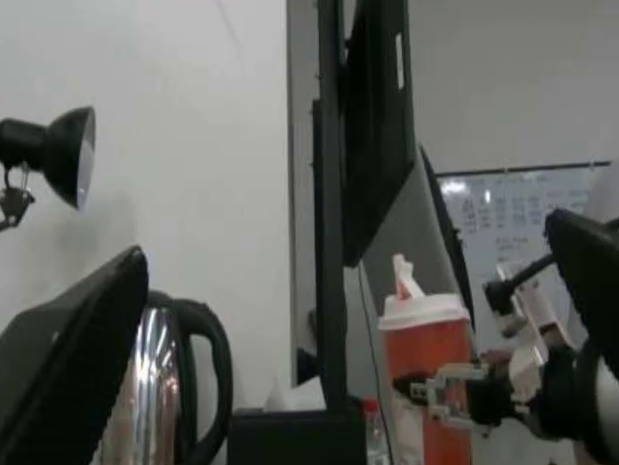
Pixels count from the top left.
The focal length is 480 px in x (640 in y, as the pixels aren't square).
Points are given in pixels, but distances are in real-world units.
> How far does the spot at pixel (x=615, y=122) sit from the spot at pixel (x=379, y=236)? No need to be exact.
194 centimeters
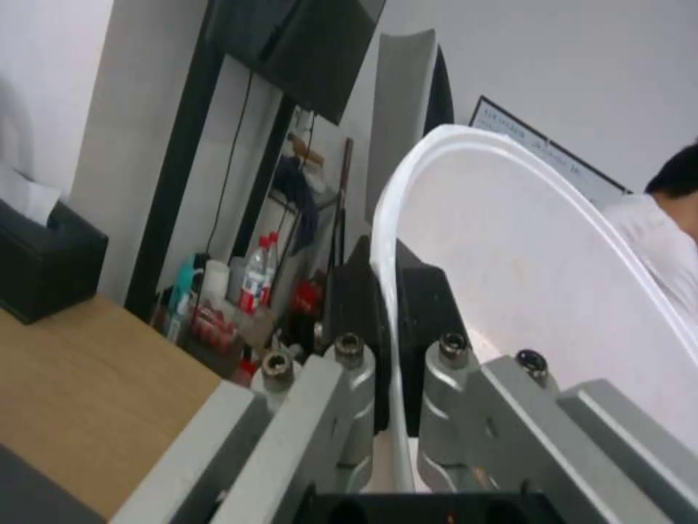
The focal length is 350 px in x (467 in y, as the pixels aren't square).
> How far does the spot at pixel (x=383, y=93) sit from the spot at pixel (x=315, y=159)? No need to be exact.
101 centimeters
